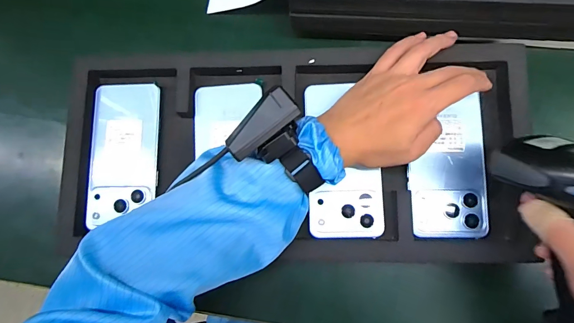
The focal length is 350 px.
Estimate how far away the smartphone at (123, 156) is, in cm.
38.3
